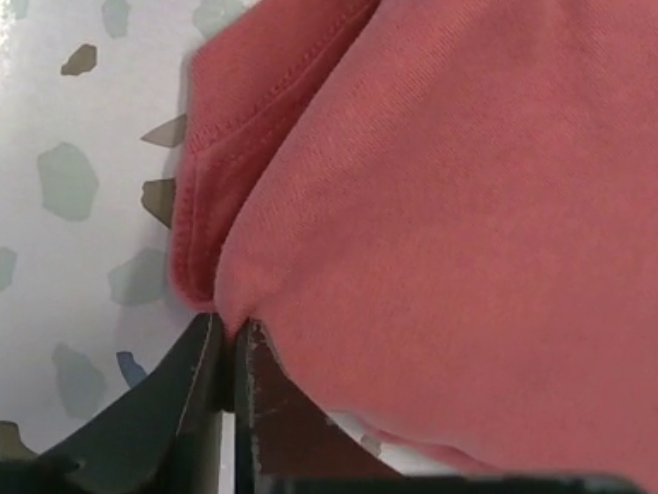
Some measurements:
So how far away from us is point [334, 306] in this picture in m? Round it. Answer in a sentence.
That's 0.17 meters.
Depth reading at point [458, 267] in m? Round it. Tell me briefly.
Somewhere near 0.18 meters.
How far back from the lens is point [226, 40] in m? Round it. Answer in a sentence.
It's 0.17 meters away.
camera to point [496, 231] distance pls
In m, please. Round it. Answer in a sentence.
It's 0.18 meters away.
